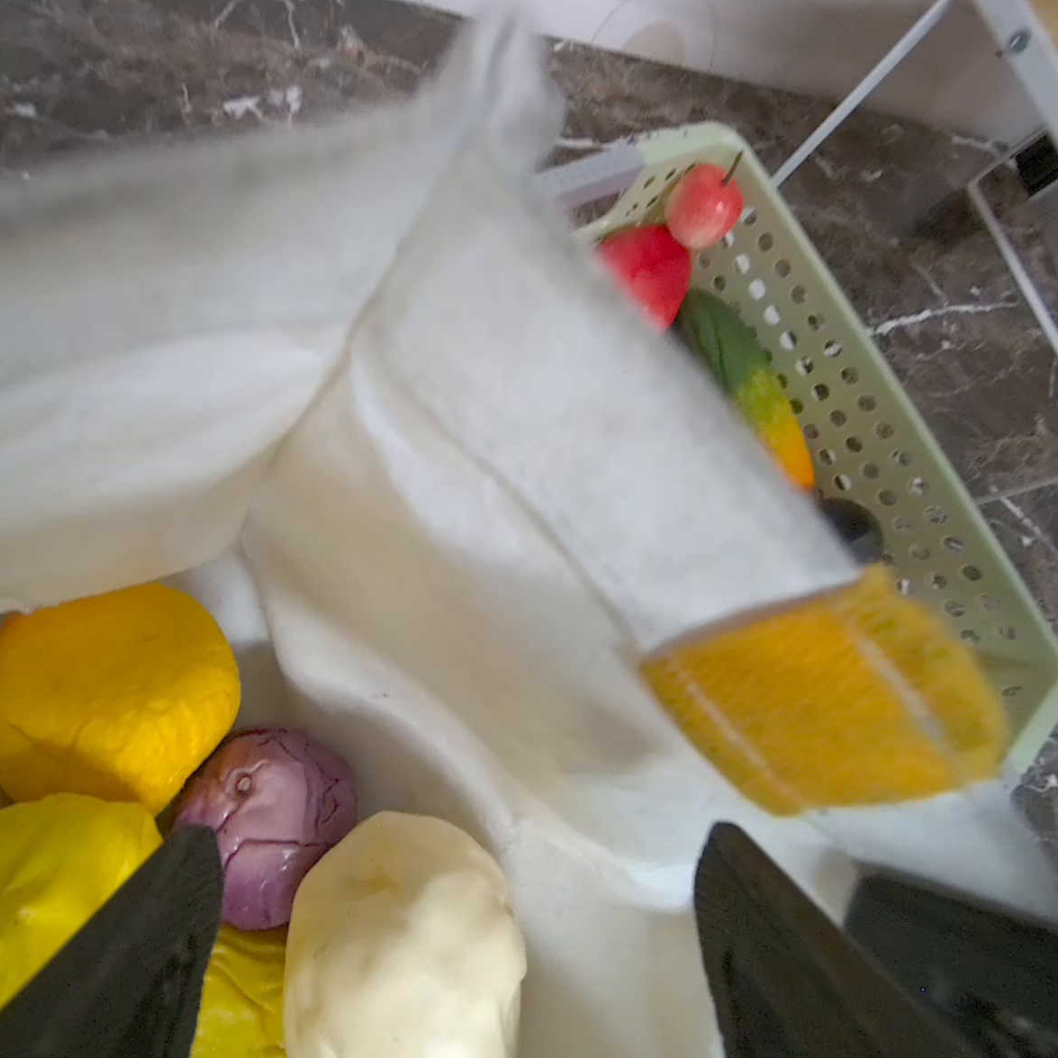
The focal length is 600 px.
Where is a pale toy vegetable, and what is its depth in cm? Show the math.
Pixel: (404, 935)
Edges: (288, 935), (521, 935)
Span in pixels = 521 - 288 = 233 px
Physical span: about 6.0 cm
Distance = focal length * physical span / span in pixels = 600 * 6.0 / 233 = 15.5 cm
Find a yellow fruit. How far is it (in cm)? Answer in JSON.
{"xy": [111, 677], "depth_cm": 16.5}
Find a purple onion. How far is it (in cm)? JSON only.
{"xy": [273, 790], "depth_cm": 18.2}
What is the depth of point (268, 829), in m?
0.178
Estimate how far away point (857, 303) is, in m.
0.425
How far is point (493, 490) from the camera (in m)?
0.075
